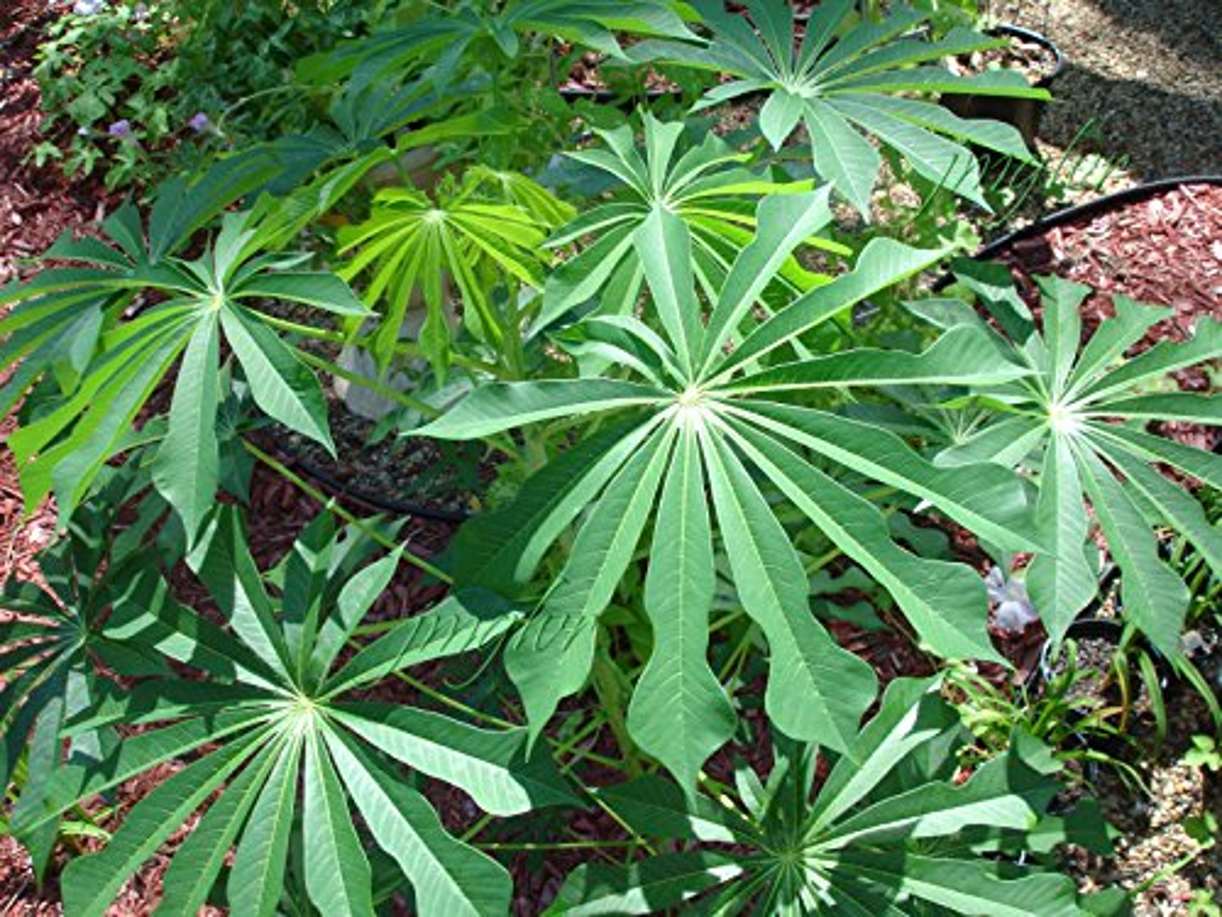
Q1. Range to the palmate leaf at pixel [741, 478]? Round it.
A1. 0.99 m.

Q2. depth from camera for the plant stem at pixel [343, 512]
Round it.
A2. 1.16 m.

Q3. What's the distance between point [223, 319] and the palmate leaf at pixel [741, 478]? Round it.
A3. 0.30 m.

Q4. Q: distance between point [700, 573] and the plant stem at pixel [343, 512]? Round it.
A4. 0.28 m.

